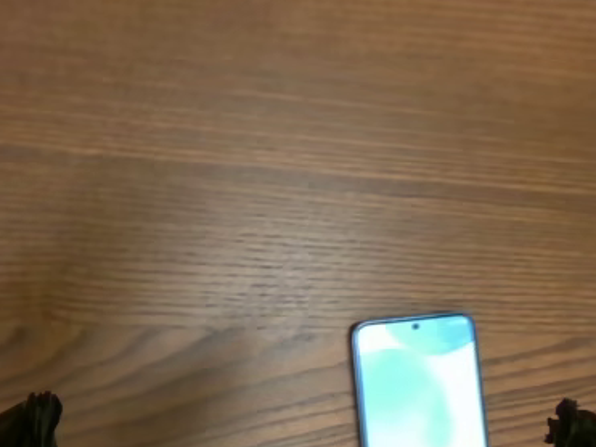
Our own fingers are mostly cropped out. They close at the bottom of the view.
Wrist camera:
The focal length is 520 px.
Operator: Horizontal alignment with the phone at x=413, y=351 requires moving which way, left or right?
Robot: Right.
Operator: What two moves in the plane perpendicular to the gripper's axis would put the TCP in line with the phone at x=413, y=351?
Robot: Right by 59 millimetres / down by 111 millimetres.
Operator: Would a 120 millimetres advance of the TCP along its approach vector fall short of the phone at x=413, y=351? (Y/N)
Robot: Y.
